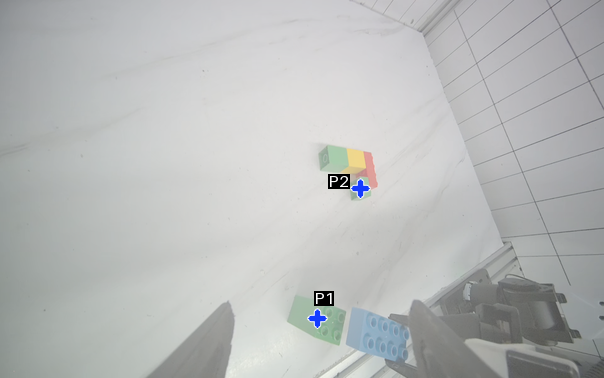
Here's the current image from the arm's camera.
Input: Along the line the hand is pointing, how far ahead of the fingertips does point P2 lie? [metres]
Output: 0.265 m.
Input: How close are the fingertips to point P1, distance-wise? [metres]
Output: 0.146 m.
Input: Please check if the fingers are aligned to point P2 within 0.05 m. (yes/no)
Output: No.
